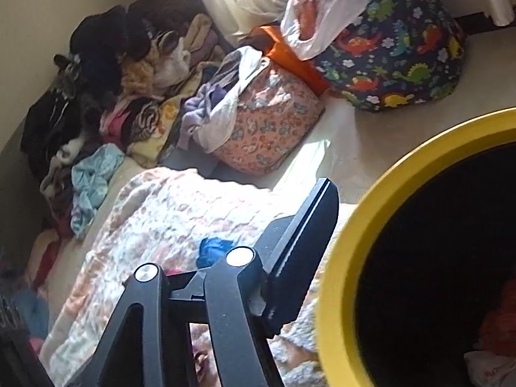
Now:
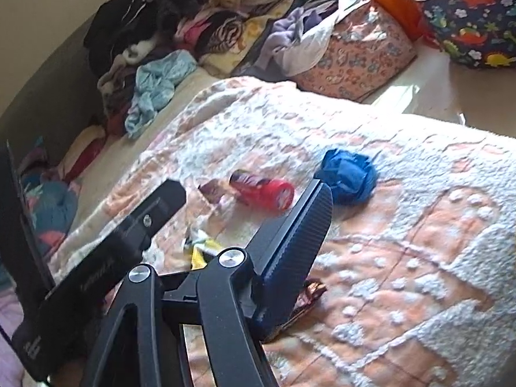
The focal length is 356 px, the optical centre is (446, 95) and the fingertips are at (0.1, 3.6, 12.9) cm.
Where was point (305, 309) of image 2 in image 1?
[201, 376]
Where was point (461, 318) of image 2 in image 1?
[303, 377]
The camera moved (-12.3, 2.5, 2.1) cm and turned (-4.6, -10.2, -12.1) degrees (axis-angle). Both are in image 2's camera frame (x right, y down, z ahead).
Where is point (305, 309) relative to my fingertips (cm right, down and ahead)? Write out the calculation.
In image 1: (201, 376)
Lens distortion: too large to triangulate
Depth ≈ 21.9 cm
Right of the camera ≈ -10.8 cm
Down from the camera ≈ 16.3 cm
From the fingertips = (right, down, depth) − fingertips = (-10.8, 16.3, 21.9) − (0.1, 3.6, 12.9) = (-10.9, 12.7, 9.0) cm
Between the fingers? no
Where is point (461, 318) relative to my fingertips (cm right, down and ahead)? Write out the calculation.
In image 1: (303, 377)
Lens distortion: too large to triangulate
Depth ≈ 20.4 cm
Right of the camera ≈ 1.0 cm
Down from the camera ≈ 14.9 cm
From the fingertips = (right, down, depth) − fingertips = (1.0, 14.9, 20.4) − (0.1, 3.6, 12.9) = (0.9, 11.3, 7.5) cm
Between the fingers? no
